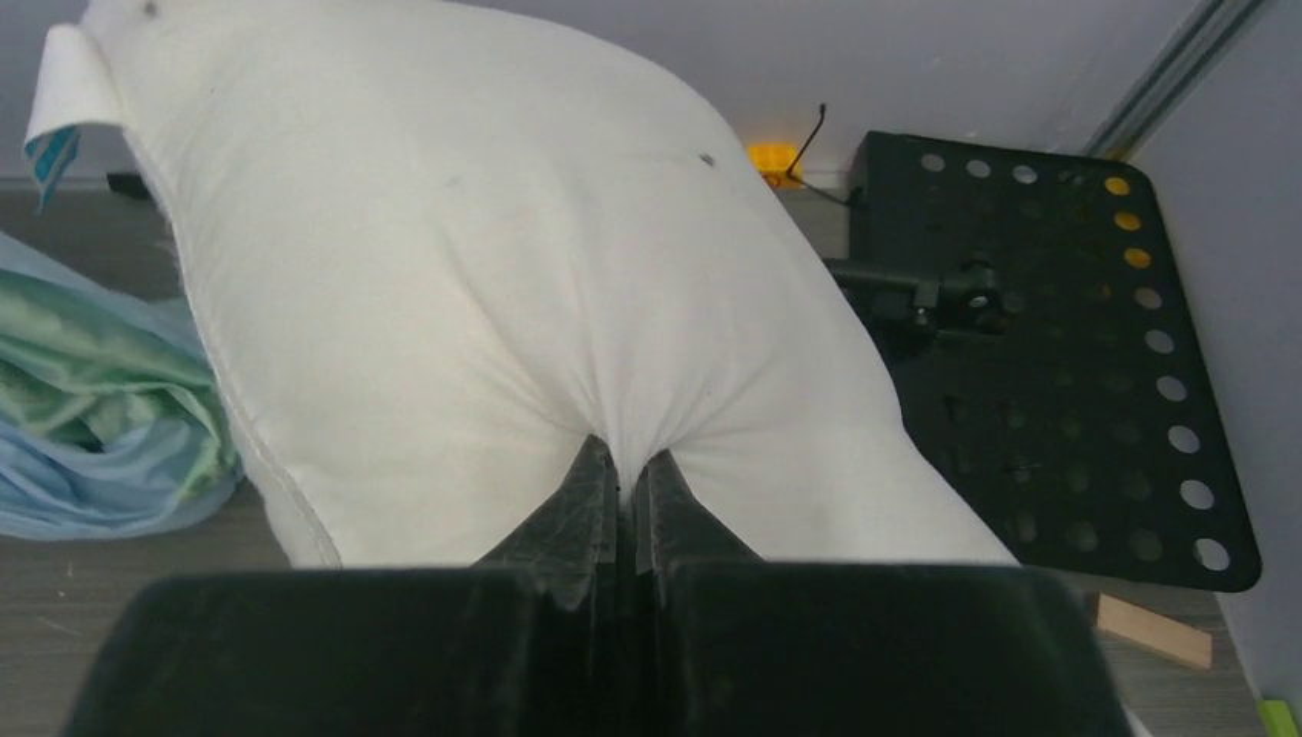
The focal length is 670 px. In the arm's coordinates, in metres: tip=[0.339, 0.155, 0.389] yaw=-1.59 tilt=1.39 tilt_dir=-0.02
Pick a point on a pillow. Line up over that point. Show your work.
Pillow: at (504, 272)
Spot straight below the gripper: (649, 650)
Offset right in the image ~ -0.032 m
Offset up in the image ~ 0.049 m
Image right, in the arm's axes = (cos(yaw), sin(yaw)) = (cos(-1.59), sin(-1.59)) = (-0.019, -1.000)
Image up, in the arm's axes = (-sin(yaw), cos(yaw)) = (1.000, -0.019)
Move = offset right * image right + offset up * image up = -0.032 * (-0.019, -1.000) + 0.049 * (1.000, -0.019) = (0.050, 0.031) m
Target = tip + move = (0.339, 0.155) + (0.050, 0.031) = (0.389, 0.186) m
Distance to move = sqrt(0.050**2 + 0.031**2) = 0.059 m
Lined up before the move (within 0.02 m)? 0.059 >= 0.02, so no
